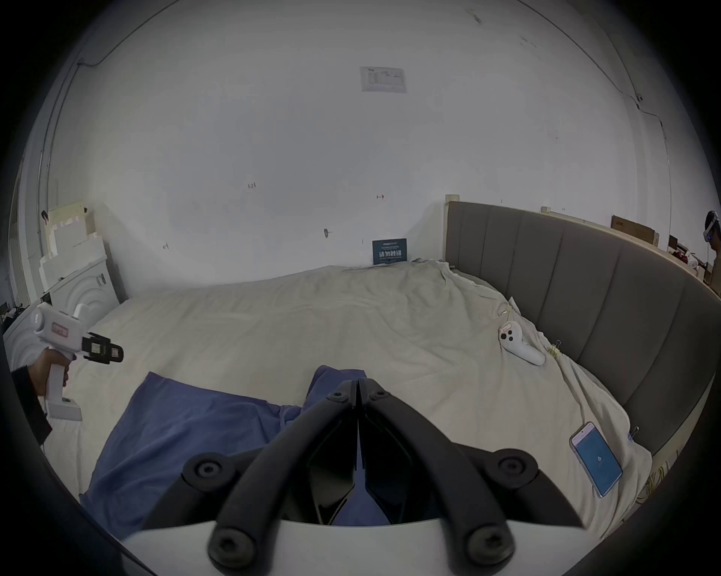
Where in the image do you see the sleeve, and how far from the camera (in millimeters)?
(331, 375), 378 millimeters

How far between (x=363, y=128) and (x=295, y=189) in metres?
0.435

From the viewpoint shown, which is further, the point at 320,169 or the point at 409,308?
the point at 320,169

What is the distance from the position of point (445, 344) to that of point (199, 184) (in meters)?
1.257

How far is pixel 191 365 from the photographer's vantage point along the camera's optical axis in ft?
1.349

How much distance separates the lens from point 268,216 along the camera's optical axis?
0.924m

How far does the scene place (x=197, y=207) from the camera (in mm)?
841

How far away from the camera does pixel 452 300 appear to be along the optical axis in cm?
60.7

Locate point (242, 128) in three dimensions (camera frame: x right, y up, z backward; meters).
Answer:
(-0.569, 0.769, -0.724)

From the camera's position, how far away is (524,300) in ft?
1.561

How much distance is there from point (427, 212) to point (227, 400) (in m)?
1.087

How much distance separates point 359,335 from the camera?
0.511m

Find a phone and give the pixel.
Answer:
(596, 459)

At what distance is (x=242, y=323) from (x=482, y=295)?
2.470 feet

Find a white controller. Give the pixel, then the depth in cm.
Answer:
(522,345), 36.9 cm

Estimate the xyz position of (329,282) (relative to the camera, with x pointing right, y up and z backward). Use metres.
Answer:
(-0.127, 0.023, -0.846)

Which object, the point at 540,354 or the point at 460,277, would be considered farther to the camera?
the point at 460,277

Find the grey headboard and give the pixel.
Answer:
(585, 279)

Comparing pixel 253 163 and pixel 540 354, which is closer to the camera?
pixel 540 354

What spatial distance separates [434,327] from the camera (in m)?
0.505

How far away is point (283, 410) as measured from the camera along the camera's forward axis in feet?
1.029
